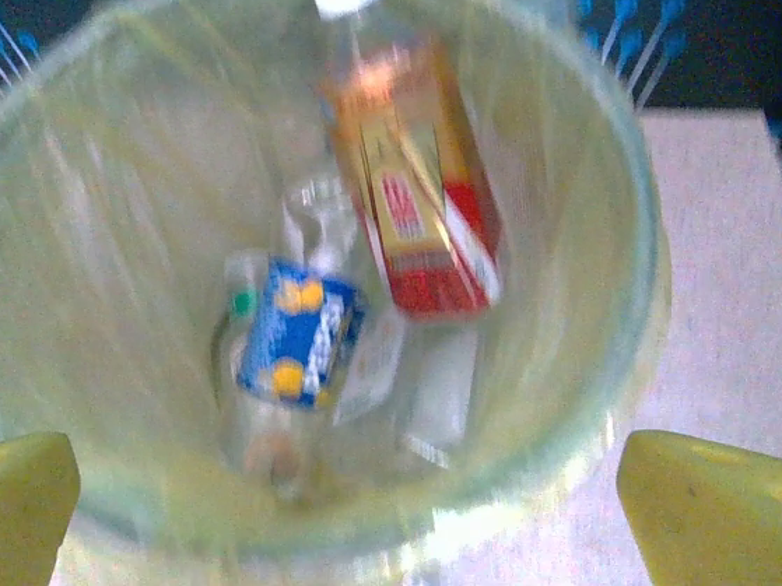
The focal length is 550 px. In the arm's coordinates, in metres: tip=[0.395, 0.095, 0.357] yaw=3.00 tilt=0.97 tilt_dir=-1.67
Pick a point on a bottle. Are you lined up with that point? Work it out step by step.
Bottle: pixel (402, 141)
Where the gripper would land, going straight down: (360, 499)
Error right in the image ≈ 0.021 m
Error up in the image ≈ 0.151 m
Image right, in the arm's axes = (cos(yaw), sin(yaw)) = (cos(3.00), sin(3.00)) = (-0.990, 0.141)
Image up, in the arm's axes = (-sin(yaw), cos(yaw)) = (-0.141, -0.990)
Move = error right × image right + error up × image up = 0.021 × (-0.990, 0.141) + 0.151 × (-0.141, -0.990) = (-0.042, -0.147) m
New position = tip + move = (0.395, 0.095) + (-0.042, -0.147) = (0.353, -0.052) m
Distance to move = √((-0.042)² + (-0.147)²) = 0.153 m
Lined up (within 0.02 m)? 0.153 ≥ 0.02, so no
